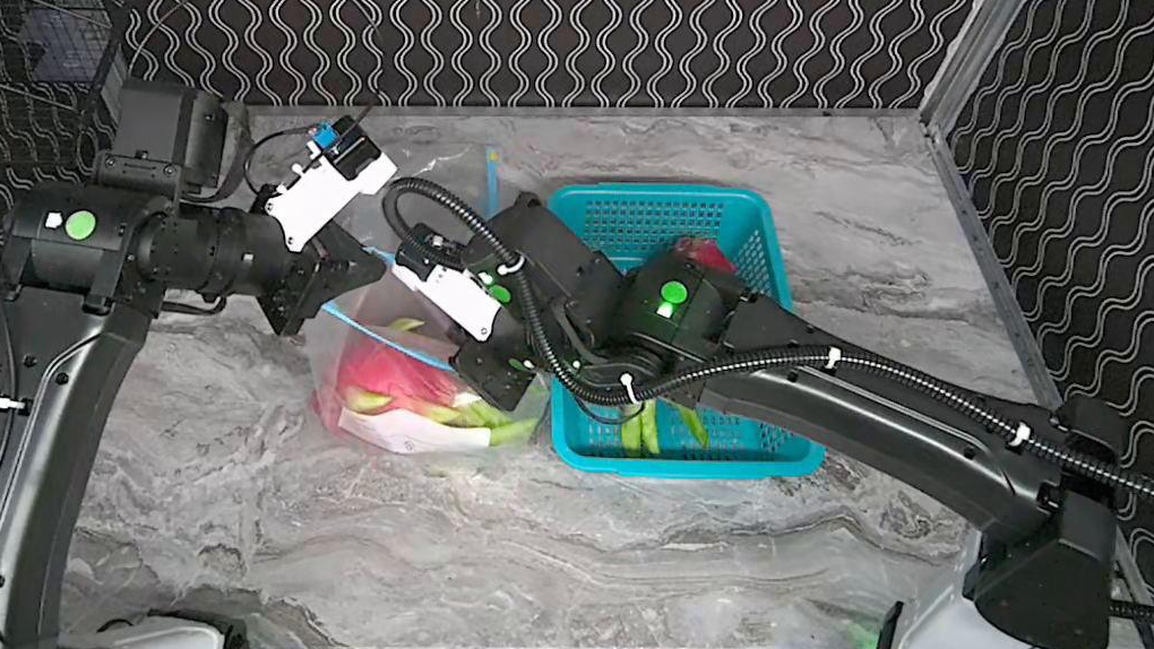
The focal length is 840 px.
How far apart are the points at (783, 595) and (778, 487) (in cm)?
10.7
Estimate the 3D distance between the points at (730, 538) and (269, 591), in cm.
46.2
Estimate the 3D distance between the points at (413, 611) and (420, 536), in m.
0.070
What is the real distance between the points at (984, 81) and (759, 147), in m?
0.318
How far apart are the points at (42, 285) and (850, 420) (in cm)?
42.9
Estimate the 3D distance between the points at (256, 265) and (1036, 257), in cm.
95.6
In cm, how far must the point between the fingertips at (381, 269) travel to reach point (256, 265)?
12.7
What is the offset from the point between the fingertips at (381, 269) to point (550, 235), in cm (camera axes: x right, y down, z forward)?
12.3, -3.2, -14.0
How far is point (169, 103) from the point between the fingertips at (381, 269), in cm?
22.3
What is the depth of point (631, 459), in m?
0.906
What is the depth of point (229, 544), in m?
0.854
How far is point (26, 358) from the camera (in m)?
0.418
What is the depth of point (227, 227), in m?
0.549
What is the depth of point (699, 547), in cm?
85.0
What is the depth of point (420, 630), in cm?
80.5
